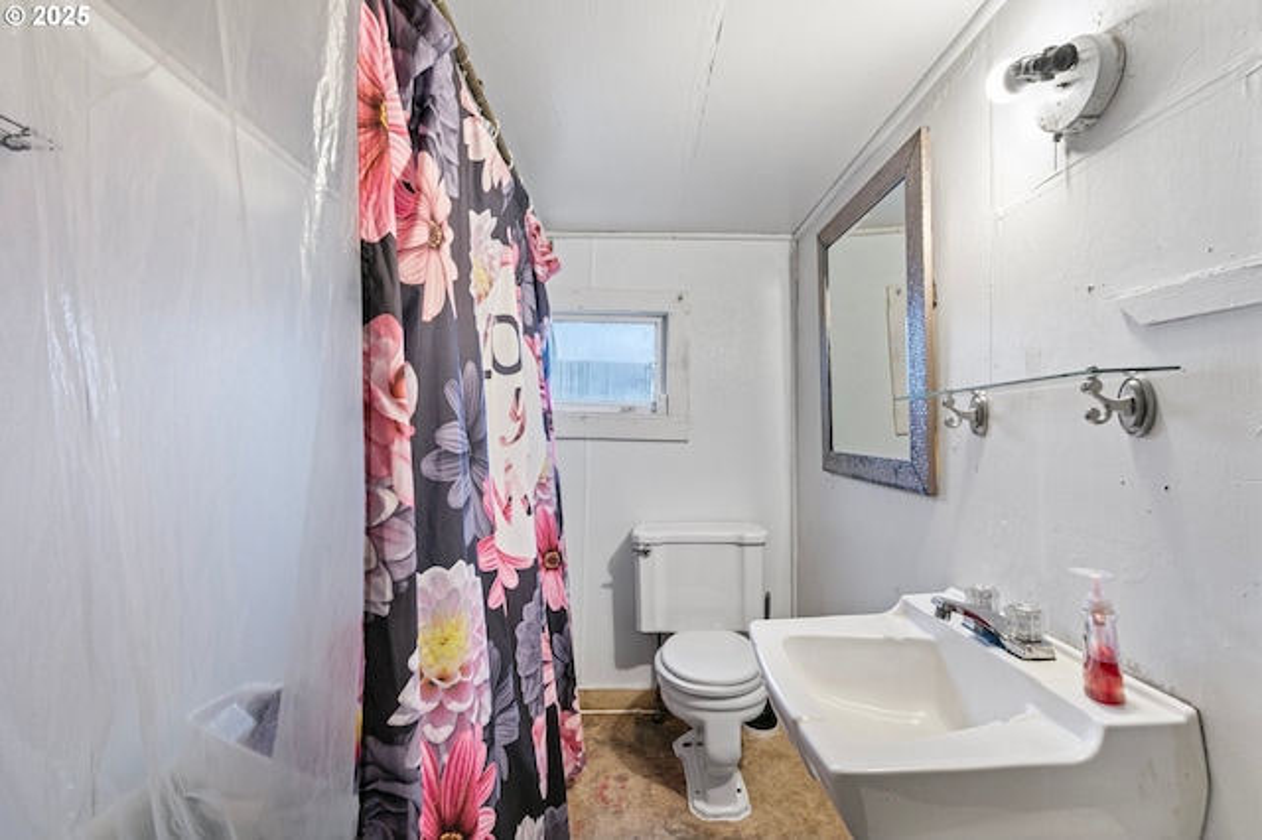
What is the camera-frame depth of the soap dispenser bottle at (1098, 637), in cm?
69.7
